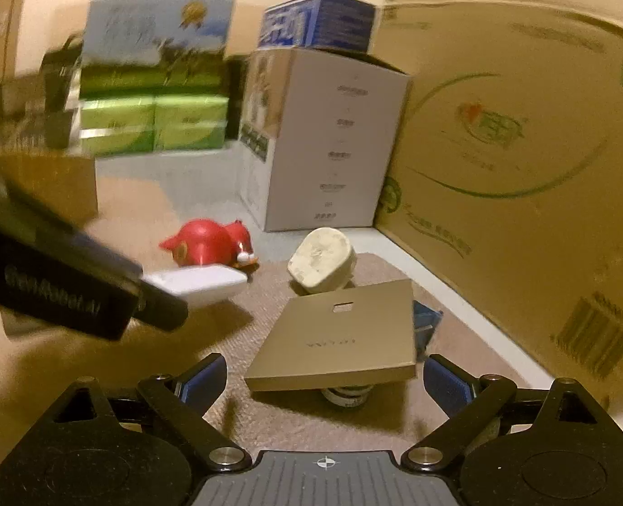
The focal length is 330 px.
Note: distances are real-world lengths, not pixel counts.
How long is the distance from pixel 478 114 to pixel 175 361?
0.958ft

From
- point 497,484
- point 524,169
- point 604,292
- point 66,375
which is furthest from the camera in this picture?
point 524,169

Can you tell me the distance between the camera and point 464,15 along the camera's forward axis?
0.234 metres

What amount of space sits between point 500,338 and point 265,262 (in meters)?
0.209

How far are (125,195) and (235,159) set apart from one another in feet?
0.709

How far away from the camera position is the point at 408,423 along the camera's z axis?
166 millimetres

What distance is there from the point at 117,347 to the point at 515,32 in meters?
0.367

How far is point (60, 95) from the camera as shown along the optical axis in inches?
18.19

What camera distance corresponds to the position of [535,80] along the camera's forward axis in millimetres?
193

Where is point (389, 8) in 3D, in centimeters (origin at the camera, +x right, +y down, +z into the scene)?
(8.7, -29.2, 32.0)

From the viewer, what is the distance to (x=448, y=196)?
11.48 inches

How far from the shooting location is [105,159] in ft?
1.547

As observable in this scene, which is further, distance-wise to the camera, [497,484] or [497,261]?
[497,261]

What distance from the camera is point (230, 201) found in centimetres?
38.4

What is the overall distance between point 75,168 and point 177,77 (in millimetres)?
354

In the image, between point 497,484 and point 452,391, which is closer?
point 497,484

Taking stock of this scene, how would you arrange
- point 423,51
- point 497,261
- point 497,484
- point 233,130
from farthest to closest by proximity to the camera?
point 233,130 > point 423,51 > point 497,261 > point 497,484

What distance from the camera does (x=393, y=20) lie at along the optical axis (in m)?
0.318

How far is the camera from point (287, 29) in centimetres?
42.3

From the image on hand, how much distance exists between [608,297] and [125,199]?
0.468m

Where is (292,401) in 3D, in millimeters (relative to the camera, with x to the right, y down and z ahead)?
(-11, 79, 170)

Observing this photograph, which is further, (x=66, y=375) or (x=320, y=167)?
(x=320, y=167)

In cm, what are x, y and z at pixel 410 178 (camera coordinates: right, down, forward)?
(10.0, -7.7, 33.2)
